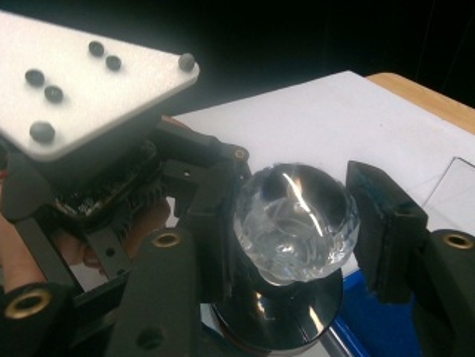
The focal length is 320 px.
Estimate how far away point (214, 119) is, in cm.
45.1
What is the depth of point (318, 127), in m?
0.430
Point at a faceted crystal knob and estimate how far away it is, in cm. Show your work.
Pixel: (296, 217)
Opposite edges: (238, 236), (356, 207)
Span in the image = √((356 − 238)² + (236 − 207)²) = 122 px
Real span ≈ 3.3 cm
Distance = focal length × real span / span in the image = 320 × 3.3 / 122 = 8.7 cm
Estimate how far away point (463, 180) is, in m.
0.216
